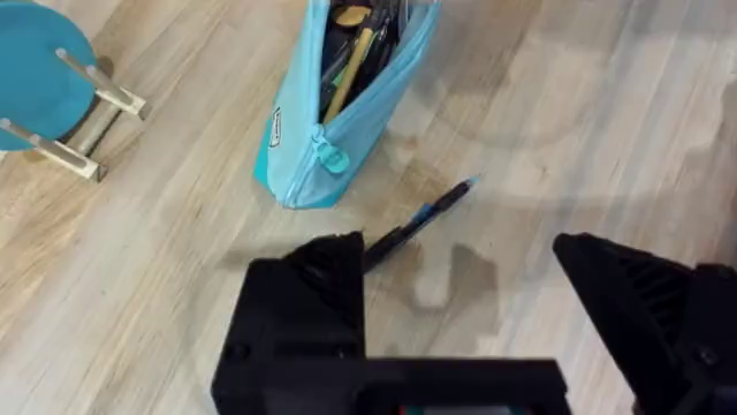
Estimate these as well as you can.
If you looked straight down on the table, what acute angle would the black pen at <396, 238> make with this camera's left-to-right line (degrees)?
38
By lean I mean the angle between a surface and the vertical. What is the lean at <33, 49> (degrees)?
9
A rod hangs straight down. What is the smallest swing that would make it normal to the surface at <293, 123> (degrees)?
64
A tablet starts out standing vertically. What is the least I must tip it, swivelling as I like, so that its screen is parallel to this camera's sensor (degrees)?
78
